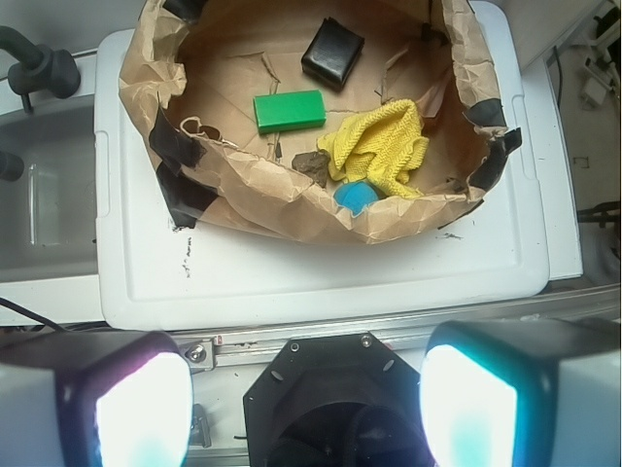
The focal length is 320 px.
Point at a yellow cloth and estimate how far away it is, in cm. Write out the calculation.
Position in the image: (379, 145)
Edges: (331, 175), (428, 141)
Size in pixels = √((428 − 331)² + (175 − 141)²) = 103 px
Actual size ≈ 8.3 cm
Depth = focal length × actual size ÷ size in pixels = 320 × 8.3 ÷ 103 = 25.8 cm
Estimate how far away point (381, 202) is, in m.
0.185
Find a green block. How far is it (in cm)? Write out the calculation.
Position in the image: (290, 111)
Edges: (255, 115), (324, 107)
Size in pixels = √((324 − 255)² + (115 − 107)²) = 69 px
Actual size ≈ 6.1 cm
Depth = focal length × actual size ÷ size in pixels = 320 × 6.1 ÷ 69 = 28.3 cm
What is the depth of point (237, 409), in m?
0.275
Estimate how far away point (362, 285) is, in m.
0.281
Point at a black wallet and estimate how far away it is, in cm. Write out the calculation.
Position in the image: (328, 58)
Edges: (319, 77), (346, 28)
Size in pixels = √((346 − 319)² + (77 − 28)²) = 56 px
Actual size ≈ 5.1 cm
Depth = focal length × actual size ÷ size in pixels = 320 × 5.1 ÷ 56 = 29.1 cm
